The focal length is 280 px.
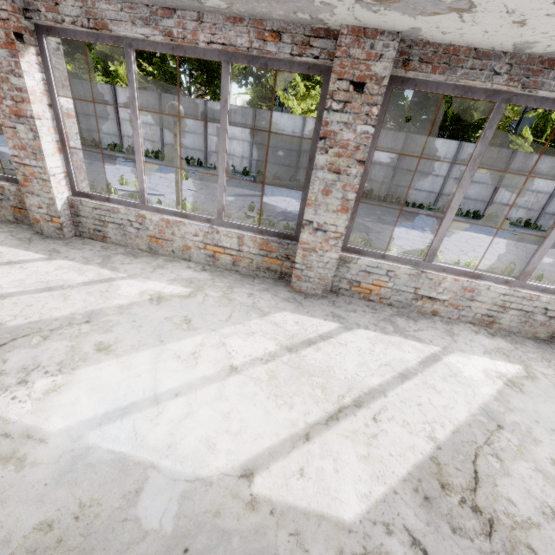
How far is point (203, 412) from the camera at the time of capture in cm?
244

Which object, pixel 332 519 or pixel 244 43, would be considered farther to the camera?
pixel 244 43

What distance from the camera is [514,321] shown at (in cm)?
411

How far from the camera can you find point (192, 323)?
3410 mm

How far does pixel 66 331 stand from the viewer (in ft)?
9.87

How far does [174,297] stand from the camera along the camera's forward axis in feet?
12.5

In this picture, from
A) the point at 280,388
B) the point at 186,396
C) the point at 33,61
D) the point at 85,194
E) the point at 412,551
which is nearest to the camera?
the point at 412,551

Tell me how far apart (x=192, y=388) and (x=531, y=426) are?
3396 millimetres

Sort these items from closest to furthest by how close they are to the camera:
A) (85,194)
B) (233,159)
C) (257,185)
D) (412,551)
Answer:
1. (412,551)
2. (85,194)
3. (257,185)
4. (233,159)

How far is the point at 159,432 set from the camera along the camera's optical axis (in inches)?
88.4

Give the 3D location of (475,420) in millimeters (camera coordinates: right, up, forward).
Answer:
(1979, -1425, 2771)

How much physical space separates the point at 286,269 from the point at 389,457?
2.78 meters

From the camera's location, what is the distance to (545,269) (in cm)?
1047

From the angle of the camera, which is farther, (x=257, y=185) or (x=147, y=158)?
(x=147, y=158)

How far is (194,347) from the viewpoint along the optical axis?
10.1 ft

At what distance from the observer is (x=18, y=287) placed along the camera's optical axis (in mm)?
3523

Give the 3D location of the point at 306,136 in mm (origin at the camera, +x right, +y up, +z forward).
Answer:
(1740, 8442, 16625)

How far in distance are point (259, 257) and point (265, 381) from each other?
83.0 inches

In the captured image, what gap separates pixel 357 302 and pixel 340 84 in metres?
2.88

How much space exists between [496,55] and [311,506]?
4432 millimetres

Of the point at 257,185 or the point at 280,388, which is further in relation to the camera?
the point at 257,185

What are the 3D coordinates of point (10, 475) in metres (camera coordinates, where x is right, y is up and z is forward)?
(-1.79, -1.33, 1.87)

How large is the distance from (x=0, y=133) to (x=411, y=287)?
26219mm
